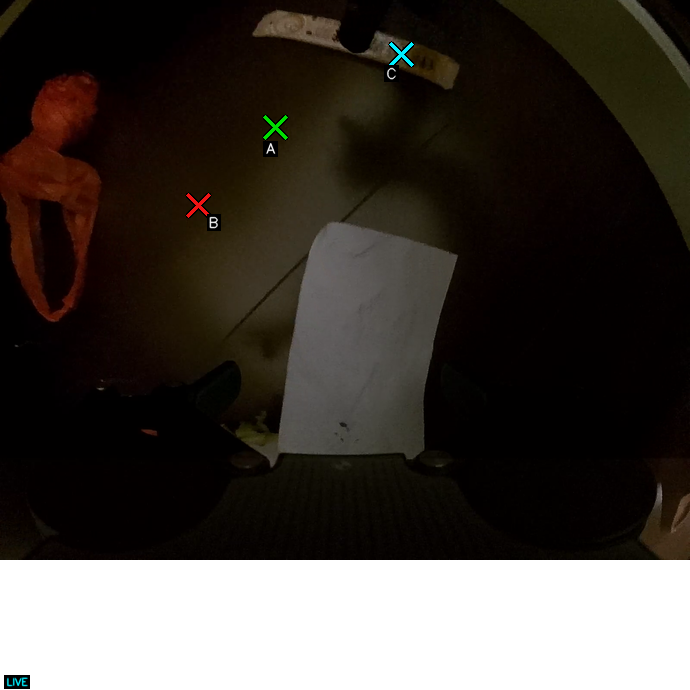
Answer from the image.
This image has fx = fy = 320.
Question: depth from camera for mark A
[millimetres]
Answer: About 149 millimetres

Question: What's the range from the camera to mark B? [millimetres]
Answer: About 153 millimetres

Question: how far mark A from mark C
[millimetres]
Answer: About 83 millimetres

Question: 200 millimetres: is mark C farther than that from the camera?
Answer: No

